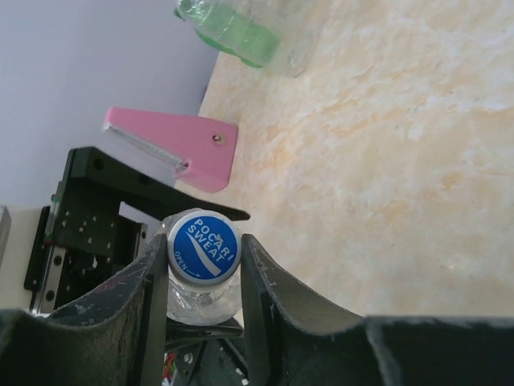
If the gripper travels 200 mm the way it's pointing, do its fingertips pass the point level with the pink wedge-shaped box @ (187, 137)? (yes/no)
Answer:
No.
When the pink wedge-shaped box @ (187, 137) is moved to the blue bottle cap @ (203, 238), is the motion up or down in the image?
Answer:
Down.
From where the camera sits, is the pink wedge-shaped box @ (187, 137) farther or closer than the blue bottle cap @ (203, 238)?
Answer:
Farther.
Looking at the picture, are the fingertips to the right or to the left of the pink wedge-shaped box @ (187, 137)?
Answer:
Right.
